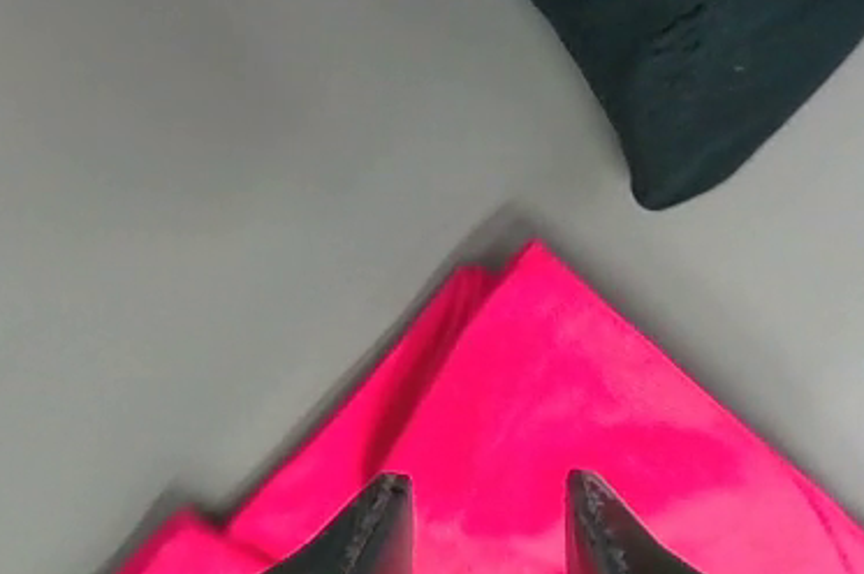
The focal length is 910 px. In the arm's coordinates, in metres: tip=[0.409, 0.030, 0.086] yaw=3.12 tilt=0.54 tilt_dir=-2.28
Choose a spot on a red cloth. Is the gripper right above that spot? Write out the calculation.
Red cloth: pixel (517, 383)
Going straight down, the gripper lands at: (383, 341)
Error right in the image ~ 0.031 m
Error up in the image ~ -0.015 m
Image right, in the arm's axes = (cos(yaw), sin(yaw)) = (cos(3.12), sin(3.12)) = (-1.000, 0.022)
Image up, in the arm's axes = (-sin(yaw), cos(yaw)) = (-0.022, -1.000)
Move = error right * image right + error up * image up = 0.031 * (-1.000, 0.022) + (-0.015) * (-0.022, -1.000) = (-0.031, 0.016) m
Goal = tip + move = (0.409, 0.030) + (-0.031, 0.016) = (0.378, 0.046) m
Distance to move = sqrt((-0.031)**2 + 0.016**2) = 0.035 m
Lined up (within 0.02 m)? 0.035 >= 0.02, so no
